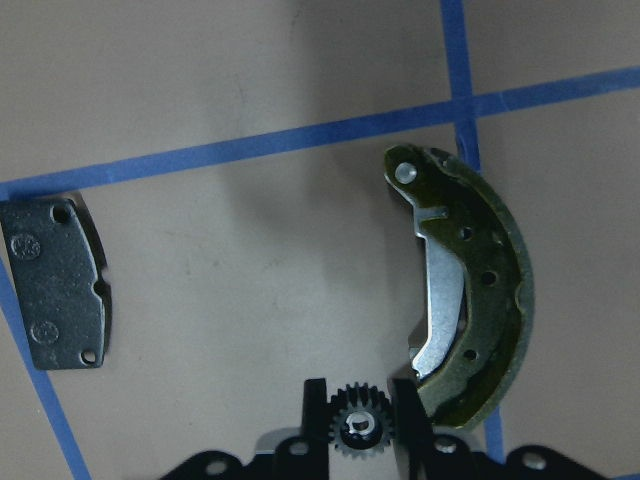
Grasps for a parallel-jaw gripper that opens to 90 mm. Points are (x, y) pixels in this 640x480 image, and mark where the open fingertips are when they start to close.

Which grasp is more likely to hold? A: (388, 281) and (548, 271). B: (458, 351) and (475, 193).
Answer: A

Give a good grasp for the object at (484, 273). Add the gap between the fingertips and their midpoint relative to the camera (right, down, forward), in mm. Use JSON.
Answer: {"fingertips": [[401, 291], [534, 266]], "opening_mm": 68, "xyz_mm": [74, 19, 235]}

